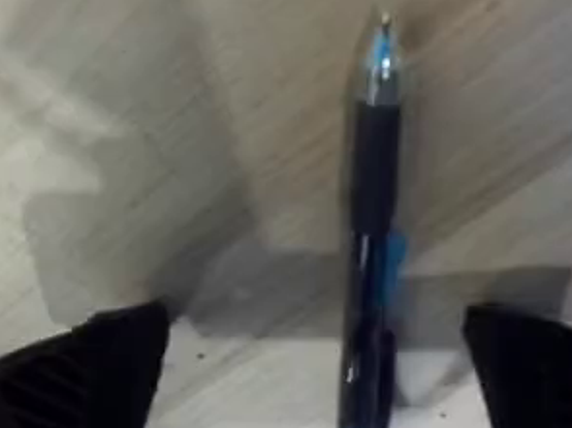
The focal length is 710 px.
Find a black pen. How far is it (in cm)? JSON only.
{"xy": [375, 246], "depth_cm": 18.3}
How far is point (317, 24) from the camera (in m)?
0.16
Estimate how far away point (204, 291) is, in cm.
20.1
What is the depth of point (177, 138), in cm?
17.4
